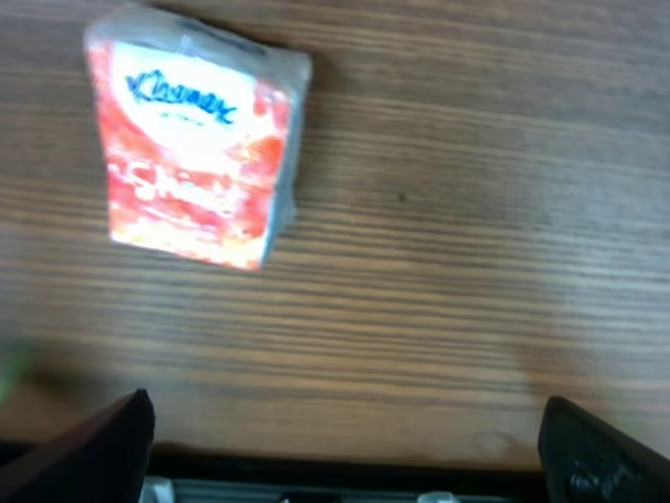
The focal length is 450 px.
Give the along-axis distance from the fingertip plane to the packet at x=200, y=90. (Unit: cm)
~5.0 cm
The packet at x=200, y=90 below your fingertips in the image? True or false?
False
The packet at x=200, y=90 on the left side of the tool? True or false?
True
